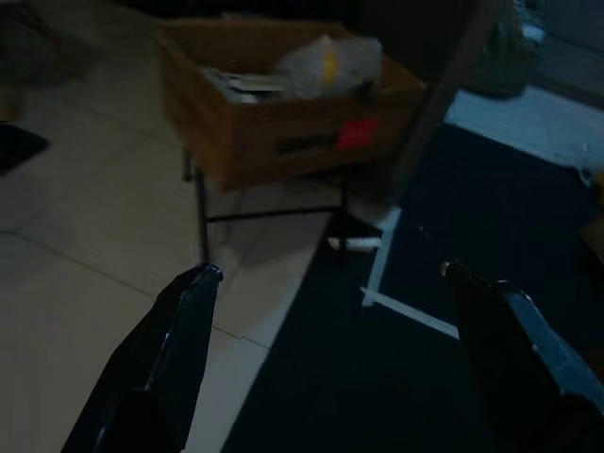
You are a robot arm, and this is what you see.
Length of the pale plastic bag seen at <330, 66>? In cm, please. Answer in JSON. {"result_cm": 19.8}
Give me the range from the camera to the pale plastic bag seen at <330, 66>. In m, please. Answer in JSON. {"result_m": 0.669}
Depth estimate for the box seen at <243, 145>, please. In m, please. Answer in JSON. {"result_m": 0.644}
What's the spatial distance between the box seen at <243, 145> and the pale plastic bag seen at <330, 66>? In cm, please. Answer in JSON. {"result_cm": 20.6}
